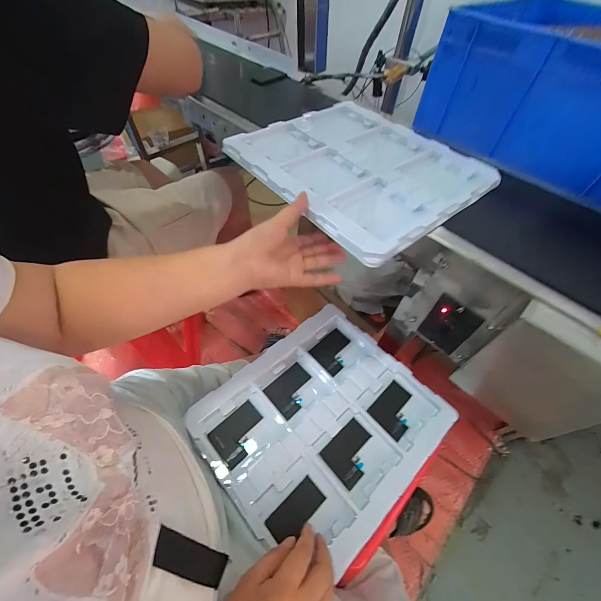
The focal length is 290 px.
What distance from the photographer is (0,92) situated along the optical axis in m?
0.37

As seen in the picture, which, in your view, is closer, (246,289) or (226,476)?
(246,289)

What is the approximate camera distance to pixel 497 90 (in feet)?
1.76

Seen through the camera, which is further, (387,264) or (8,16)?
(387,264)

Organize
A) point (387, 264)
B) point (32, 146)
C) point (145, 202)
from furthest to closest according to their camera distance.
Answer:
point (387, 264), point (145, 202), point (32, 146)

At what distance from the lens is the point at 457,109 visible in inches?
23.99

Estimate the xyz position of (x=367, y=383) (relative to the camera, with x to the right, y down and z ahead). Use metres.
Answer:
(0.109, 0.135, 0.469)

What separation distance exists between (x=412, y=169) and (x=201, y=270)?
32.4 cm

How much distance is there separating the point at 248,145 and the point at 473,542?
1085 millimetres

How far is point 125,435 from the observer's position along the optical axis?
0.693ft

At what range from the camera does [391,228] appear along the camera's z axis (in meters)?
0.34

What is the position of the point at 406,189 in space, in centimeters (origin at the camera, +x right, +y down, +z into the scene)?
(14.1, -14.7, 38.3)

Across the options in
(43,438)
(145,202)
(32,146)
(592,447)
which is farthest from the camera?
(592,447)

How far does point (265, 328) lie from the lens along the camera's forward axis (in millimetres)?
1109

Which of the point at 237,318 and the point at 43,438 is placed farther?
the point at 237,318

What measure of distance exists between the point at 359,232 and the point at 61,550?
33.5 cm

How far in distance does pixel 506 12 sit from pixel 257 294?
100.0 centimetres

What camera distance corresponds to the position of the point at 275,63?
682mm

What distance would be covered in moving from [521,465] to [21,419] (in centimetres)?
114.1

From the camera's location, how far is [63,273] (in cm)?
28.0

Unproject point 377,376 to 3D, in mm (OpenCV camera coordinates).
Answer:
(128, 126, 477)

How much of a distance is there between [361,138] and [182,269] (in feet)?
1.19

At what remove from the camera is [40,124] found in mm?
410
